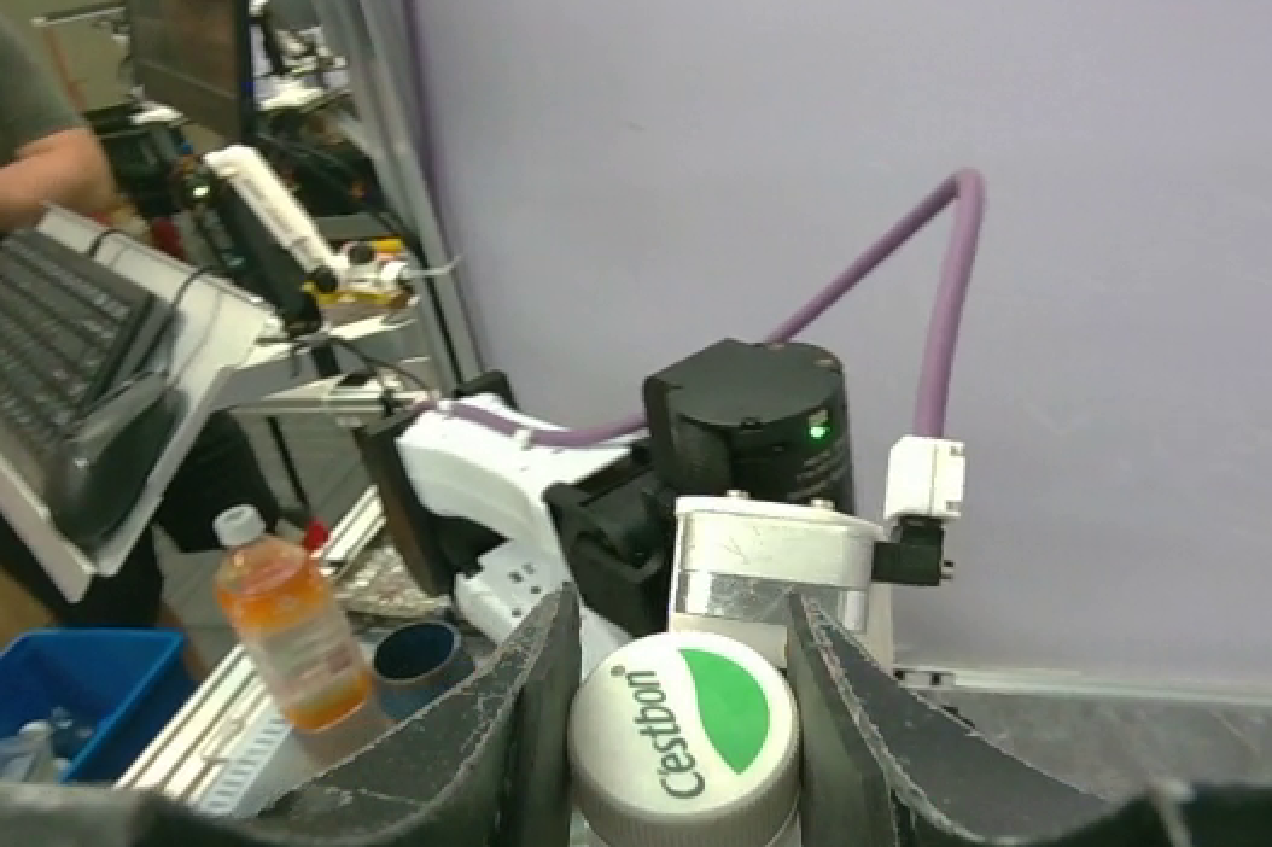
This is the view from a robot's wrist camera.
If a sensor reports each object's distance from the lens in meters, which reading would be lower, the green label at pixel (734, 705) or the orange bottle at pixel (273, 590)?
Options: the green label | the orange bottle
the green label
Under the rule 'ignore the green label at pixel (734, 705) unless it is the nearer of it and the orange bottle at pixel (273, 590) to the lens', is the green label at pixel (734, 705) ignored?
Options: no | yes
no
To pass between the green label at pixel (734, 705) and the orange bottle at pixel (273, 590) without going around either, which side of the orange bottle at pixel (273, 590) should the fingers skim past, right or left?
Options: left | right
right
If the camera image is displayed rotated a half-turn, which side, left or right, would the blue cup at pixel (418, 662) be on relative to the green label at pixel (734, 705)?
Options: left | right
right
